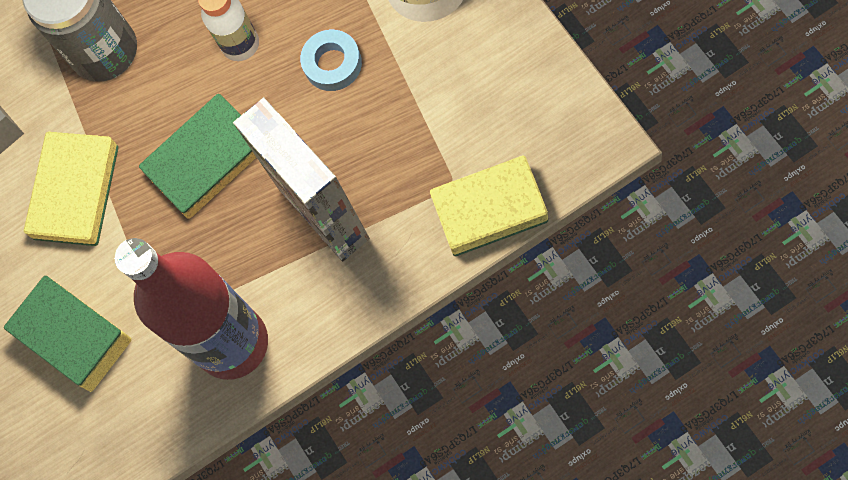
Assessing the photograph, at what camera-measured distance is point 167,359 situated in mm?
1398

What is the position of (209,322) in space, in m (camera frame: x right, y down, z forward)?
(-0.186, 0.071, 1.215)

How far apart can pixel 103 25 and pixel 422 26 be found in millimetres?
326

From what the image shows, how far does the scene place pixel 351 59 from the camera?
57.00 inches

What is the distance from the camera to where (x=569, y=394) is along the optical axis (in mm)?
2233

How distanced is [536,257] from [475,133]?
0.900m

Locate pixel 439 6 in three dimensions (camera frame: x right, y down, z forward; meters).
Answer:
(0.016, -0.240, 1.445)

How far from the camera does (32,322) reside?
54.58 inches

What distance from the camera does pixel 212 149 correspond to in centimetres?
143.1

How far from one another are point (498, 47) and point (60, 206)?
0.478 metres

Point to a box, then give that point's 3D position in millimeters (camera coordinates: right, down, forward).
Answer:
[302,178], at (-107, -54, 1236)

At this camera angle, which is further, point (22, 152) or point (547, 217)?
point (22, 152)

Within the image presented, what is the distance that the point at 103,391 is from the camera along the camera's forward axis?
4.581ft

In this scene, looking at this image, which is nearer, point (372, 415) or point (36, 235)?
point (36, 235)

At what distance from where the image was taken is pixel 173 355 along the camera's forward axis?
139.8 cm

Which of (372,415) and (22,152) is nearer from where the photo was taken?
(22,152)

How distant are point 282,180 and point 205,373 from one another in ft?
0.796

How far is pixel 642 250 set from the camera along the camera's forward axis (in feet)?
7.504
